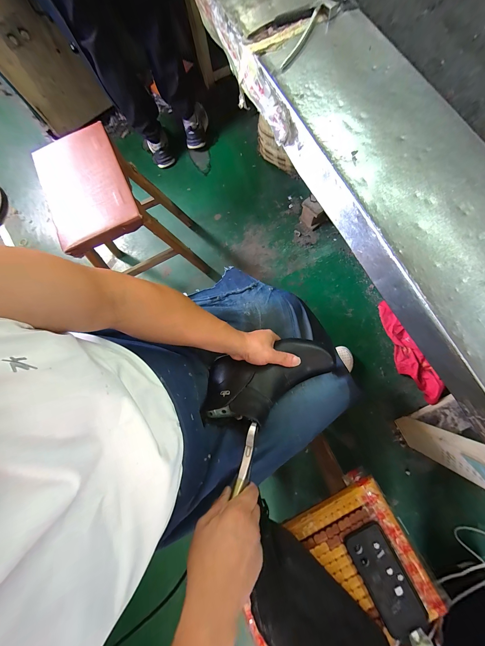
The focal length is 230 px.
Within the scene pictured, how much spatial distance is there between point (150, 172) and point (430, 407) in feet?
5.575

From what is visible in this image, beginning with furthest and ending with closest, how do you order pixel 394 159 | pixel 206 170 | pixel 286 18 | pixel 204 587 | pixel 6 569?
pixel 206 170, pixel 286 18, pixel 394 159, pixel 204 587, pixel 6 569

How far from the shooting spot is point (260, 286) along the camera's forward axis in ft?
1.876

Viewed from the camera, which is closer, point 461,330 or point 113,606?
point 113,606

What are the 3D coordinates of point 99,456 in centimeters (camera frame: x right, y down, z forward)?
(-13.4, 12.4, 22.9)

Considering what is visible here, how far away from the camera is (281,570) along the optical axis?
0.454 metres

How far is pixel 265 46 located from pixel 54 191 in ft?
2.045

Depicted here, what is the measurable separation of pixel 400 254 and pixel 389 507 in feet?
1.646

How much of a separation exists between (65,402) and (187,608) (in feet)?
0.794

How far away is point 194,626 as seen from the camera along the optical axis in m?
0.237

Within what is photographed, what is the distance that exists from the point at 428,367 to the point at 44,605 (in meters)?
1.129

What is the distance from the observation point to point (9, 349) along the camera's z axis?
175mm

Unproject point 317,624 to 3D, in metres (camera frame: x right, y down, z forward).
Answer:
(0.140, 0.550, 0.452)

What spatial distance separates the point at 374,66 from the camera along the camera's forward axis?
395 millimetres

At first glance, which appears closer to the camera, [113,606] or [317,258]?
[113,606]

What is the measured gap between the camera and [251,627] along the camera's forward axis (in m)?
0.484

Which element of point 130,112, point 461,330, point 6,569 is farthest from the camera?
point 130,112

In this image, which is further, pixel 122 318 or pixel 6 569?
pixel 122 318

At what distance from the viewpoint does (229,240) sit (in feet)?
3.707

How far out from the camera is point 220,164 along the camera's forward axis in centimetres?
120.5

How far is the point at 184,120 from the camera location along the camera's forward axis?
42.96 inches

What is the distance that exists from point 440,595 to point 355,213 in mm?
725

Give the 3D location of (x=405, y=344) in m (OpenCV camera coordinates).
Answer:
(0.675, 0.078, 0.948)
